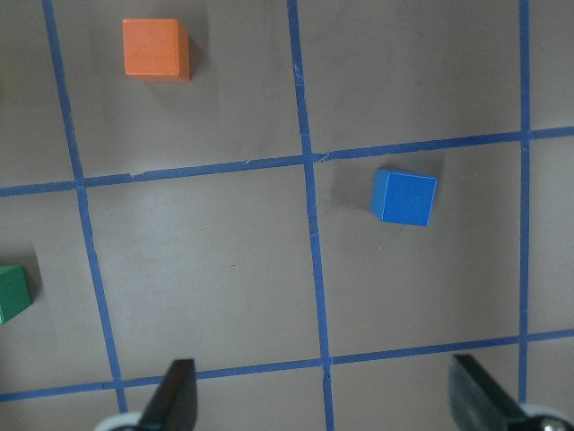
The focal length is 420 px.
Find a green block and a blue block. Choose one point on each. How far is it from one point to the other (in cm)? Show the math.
Green block: pixel (14, 298), depth ~ 44.2 cm
Blue block: pixel (404, 197), depth ~ 41.0 cm
Offset in the image plane ~ 41.8 cm
Depth offset = 44.2 - 41.0 = 3.2 cm
Total distance = sqrt(offset in the image plane**2 + depth offset**2) = sqrt(41.8**2 + 3.2**2) = 41.9 cm
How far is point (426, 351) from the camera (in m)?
0.496
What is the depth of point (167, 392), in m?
0.122
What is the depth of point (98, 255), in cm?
46.0
